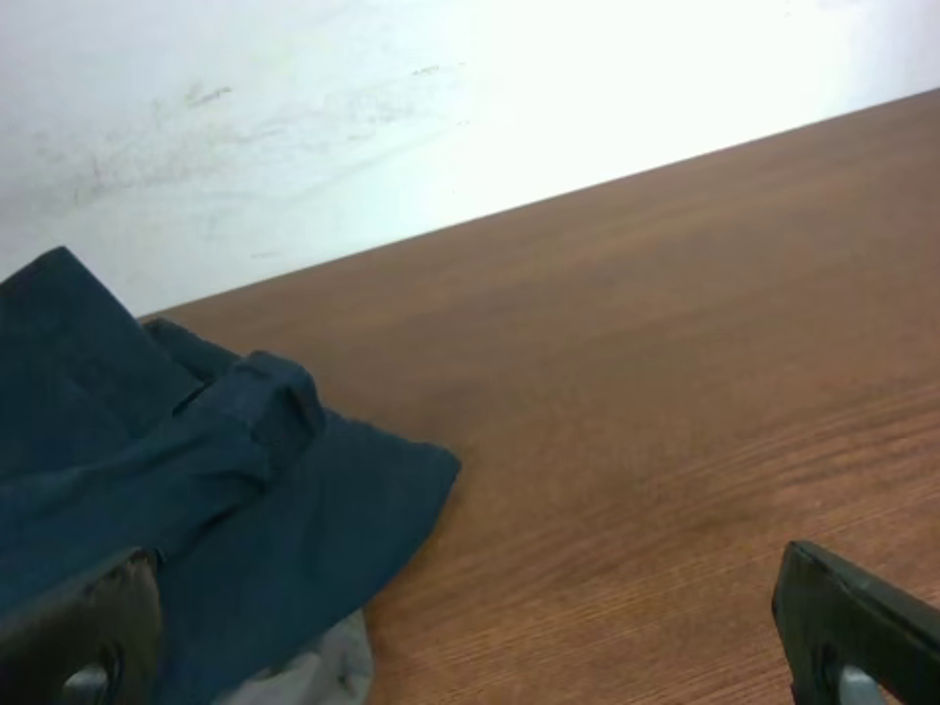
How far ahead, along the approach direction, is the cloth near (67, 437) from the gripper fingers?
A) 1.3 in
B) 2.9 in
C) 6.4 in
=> C
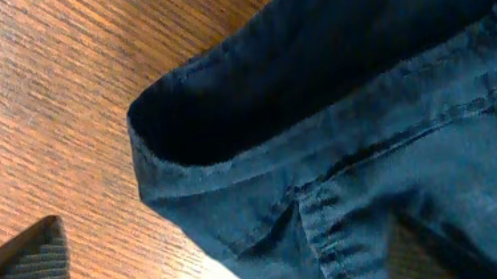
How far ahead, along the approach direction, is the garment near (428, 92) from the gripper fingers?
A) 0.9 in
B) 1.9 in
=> A
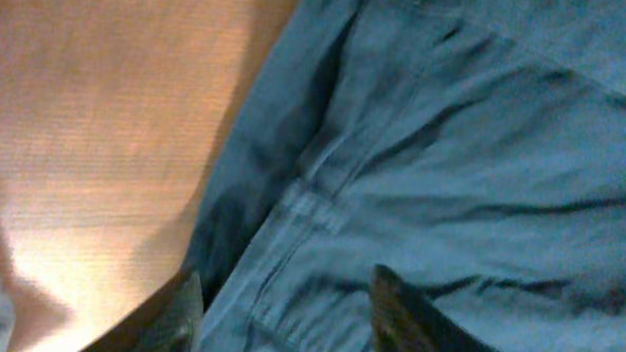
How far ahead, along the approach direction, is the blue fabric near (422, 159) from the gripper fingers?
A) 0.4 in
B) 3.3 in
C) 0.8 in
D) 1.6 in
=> B
